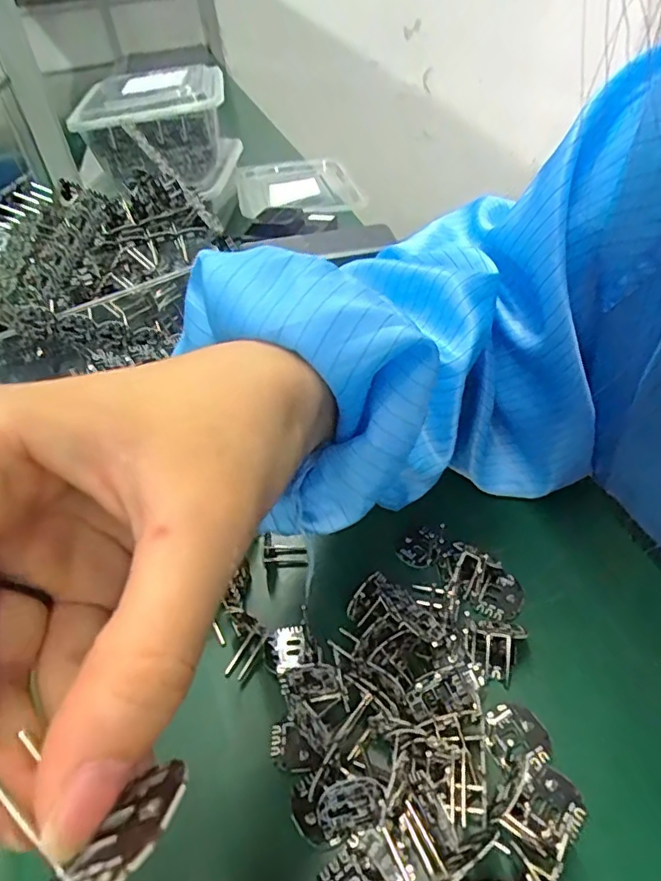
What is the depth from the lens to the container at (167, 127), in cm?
59.7
